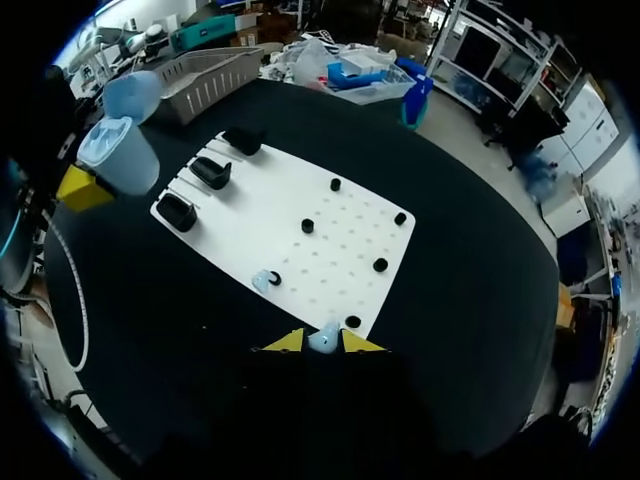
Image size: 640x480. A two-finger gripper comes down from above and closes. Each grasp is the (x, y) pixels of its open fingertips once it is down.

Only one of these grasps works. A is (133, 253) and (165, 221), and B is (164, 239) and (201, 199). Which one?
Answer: B

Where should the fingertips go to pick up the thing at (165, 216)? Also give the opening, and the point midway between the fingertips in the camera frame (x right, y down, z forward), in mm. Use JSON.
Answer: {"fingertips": [[168, 236], [194, 200]], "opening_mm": 51, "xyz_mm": [-159, -37, 194]}

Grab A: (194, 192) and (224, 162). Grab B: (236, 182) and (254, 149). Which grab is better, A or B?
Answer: A

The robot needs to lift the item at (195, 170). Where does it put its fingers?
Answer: [[191, 201], [233, 158]]

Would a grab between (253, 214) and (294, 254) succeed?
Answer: No

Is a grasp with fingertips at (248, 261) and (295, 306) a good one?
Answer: Yes

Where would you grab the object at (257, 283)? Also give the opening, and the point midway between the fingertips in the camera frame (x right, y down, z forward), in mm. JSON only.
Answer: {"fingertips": [[255, 272], [285, 295]], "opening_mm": 35, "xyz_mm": [-48, 29, 180]}

